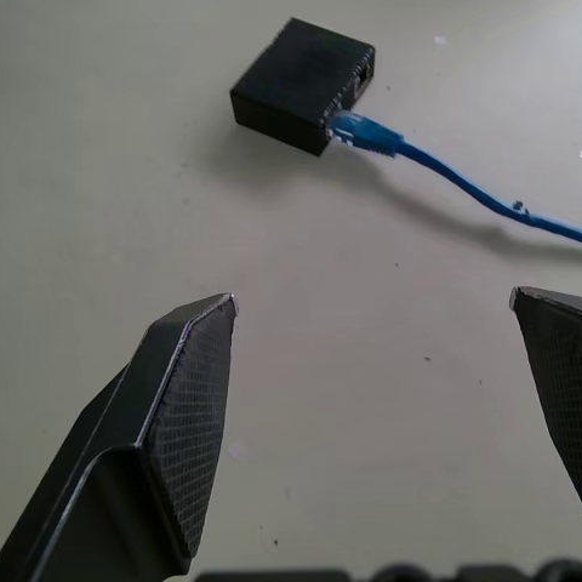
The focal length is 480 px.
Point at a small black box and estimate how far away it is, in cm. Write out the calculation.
Pixel: (313, 73)
Opposite edges: (267, 135), (336, 34)
Size in pixels = sqrt((336 - 267)**2 + (135 - 34)**2) = 122 px
Actual size ~ 5.8 cm
Depth = focal length * actual size / size in pixels = 480 * 5.8 / 122 = 22.8 cm
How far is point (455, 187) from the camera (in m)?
0.204
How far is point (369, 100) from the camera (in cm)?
22.8
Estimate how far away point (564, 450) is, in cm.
8.3
